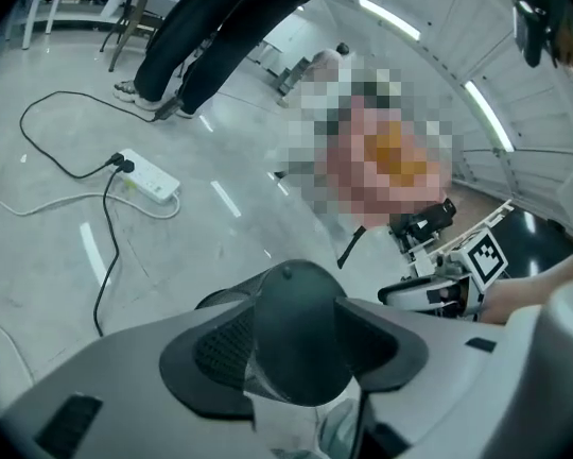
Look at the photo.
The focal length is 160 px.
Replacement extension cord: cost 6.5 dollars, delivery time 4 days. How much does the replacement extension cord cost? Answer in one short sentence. The replacement extension cord costs 6.5 dollars.
Quick one: depth of the surface at column 407, row 226, in cm? Answer in JSON. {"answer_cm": 236.8}
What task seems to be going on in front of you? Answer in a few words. Gripping a dark cylindrical object
Work out how far the surface at column 270, row 121 is from the white power strip at column 151, row 176. Answer in cm. Answer in JSON. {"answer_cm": 150.9}
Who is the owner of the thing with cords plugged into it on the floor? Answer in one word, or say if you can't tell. Unknown
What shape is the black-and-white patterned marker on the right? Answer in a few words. Roughly square
